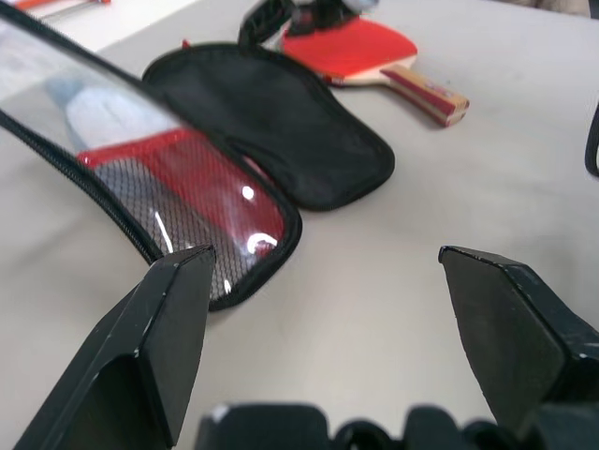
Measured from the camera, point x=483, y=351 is 8.1 cm away.
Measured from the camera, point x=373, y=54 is 41.4 cm away.
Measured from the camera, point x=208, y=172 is 27.0 cm away.
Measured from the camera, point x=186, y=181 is 26.0 cm away.
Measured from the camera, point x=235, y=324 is 22.3 cm away.
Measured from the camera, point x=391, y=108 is 36.7 cm away.
